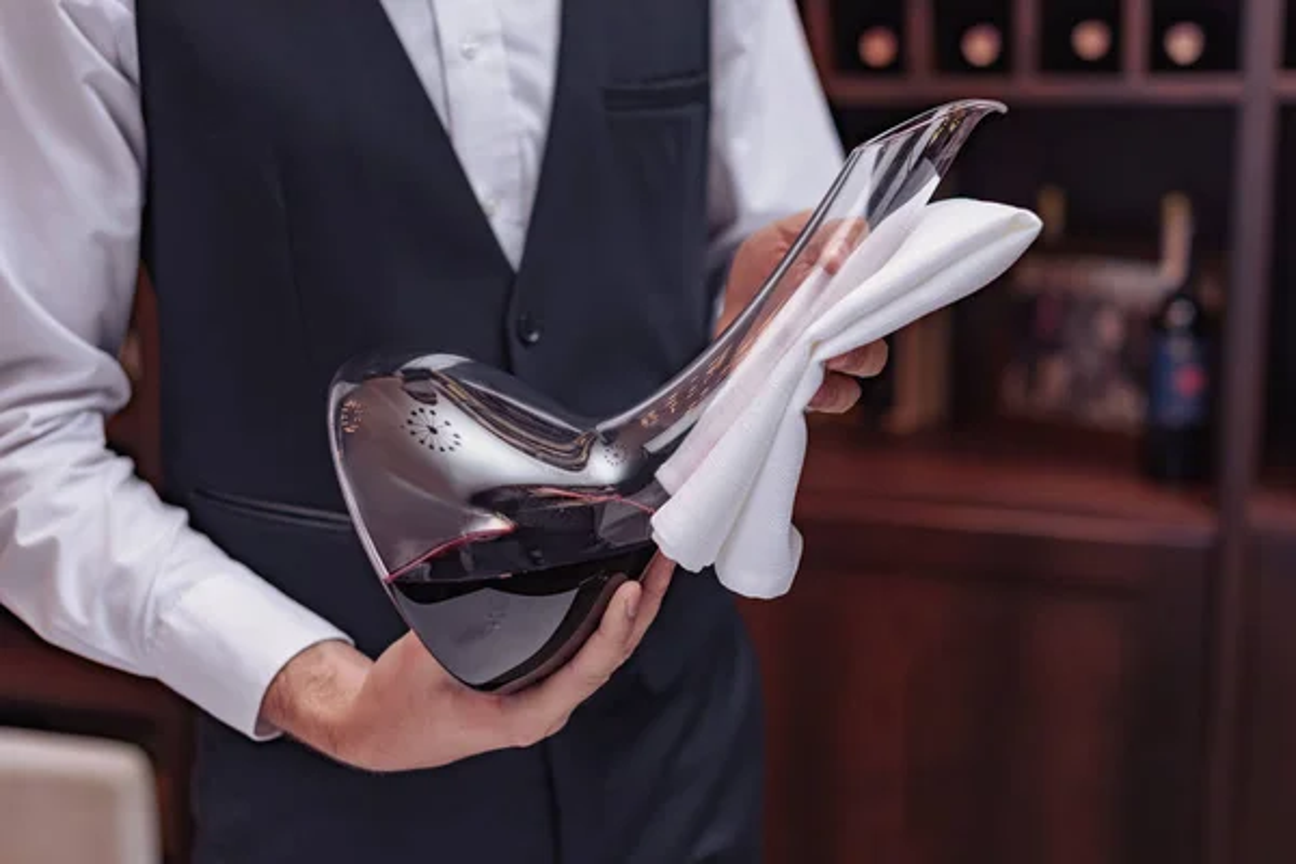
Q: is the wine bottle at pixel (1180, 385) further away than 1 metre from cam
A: Yes.
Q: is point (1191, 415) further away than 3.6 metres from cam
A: No.
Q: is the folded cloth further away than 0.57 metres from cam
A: Yes.
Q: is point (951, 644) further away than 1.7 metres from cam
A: Yes.
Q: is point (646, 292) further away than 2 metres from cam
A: No.
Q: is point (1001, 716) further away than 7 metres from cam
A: No.
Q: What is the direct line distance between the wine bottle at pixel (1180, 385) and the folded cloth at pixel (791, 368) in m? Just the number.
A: 1.54
